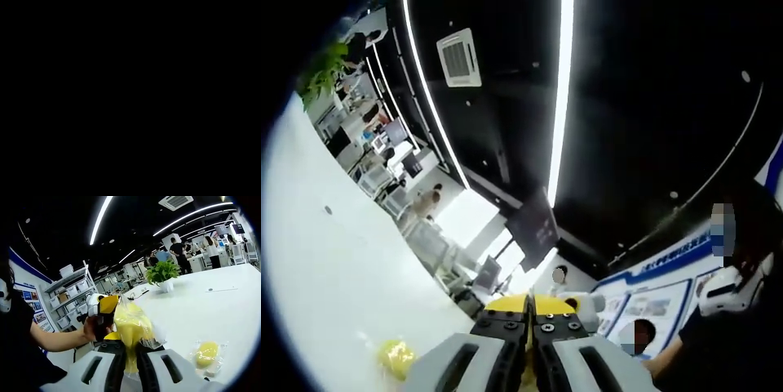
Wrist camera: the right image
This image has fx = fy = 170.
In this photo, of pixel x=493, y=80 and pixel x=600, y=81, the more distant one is pixel x=493, y=80.
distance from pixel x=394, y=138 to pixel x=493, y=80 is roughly 2.09 m
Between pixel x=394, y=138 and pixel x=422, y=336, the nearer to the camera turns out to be pixel x=422, y=336.
